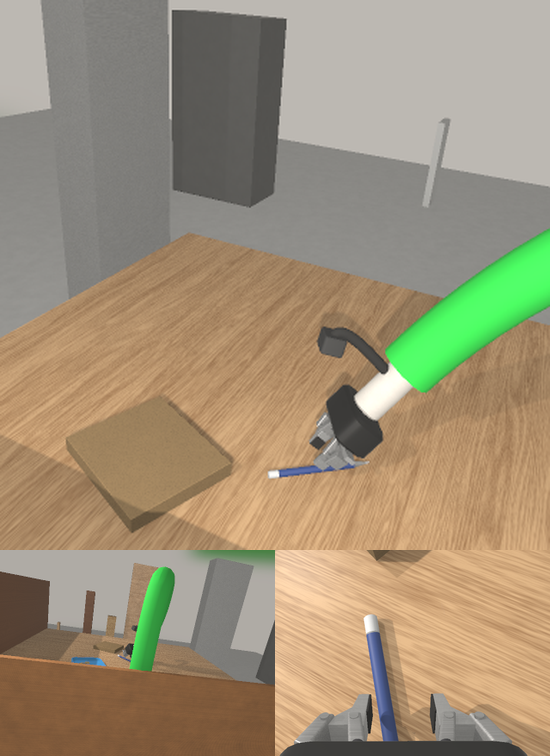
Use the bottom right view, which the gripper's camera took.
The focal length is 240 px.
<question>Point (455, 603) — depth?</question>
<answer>roughly 177 millimetres</answer>
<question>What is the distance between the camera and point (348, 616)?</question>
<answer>roughly 181 millimetres</answer>
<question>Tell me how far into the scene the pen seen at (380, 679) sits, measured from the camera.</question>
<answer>roughly 159 millimetres</answer>
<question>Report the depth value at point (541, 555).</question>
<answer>roughly 180 millimetres</answer>
